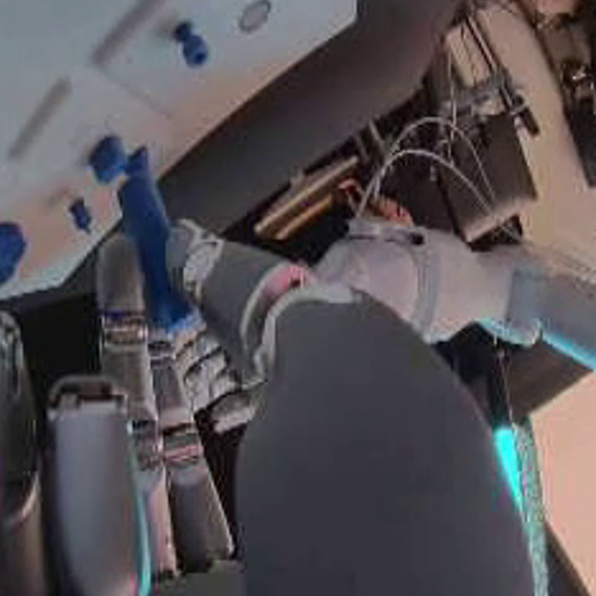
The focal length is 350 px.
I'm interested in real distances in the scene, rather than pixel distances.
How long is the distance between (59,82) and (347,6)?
0.223 meters

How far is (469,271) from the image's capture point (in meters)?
0.405

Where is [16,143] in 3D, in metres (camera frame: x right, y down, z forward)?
(-0.151, -0.077, 0.146)

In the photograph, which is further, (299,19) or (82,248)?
(82,248)

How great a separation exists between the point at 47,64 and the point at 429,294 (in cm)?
35.5

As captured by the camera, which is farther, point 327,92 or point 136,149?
point 327,92

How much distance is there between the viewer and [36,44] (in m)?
0.112

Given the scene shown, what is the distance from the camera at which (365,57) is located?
14.62 inches

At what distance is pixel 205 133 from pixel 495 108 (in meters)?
1.549

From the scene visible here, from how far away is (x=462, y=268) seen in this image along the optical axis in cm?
39.6

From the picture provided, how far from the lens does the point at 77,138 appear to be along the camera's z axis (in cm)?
18.3

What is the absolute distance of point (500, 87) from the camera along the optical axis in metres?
1.278

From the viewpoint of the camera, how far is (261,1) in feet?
0.628

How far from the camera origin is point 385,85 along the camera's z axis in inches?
19.90

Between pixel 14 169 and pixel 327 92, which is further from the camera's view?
pixel 327 92

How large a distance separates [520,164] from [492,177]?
0.469 feet

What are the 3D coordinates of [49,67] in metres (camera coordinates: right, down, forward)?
(-0.113, -0.095, 0.127)

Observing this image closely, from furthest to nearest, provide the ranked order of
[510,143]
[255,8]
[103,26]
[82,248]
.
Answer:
[510,143] > [82,248] > [255,8] > [103,26]

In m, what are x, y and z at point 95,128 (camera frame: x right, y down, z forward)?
(-0.123, -0.091, 0.187)

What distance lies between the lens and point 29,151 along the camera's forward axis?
0.517ft

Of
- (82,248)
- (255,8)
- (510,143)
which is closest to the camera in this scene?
(255,8)

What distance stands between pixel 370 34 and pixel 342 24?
0.206 ft

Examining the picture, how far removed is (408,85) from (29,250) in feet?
1.941
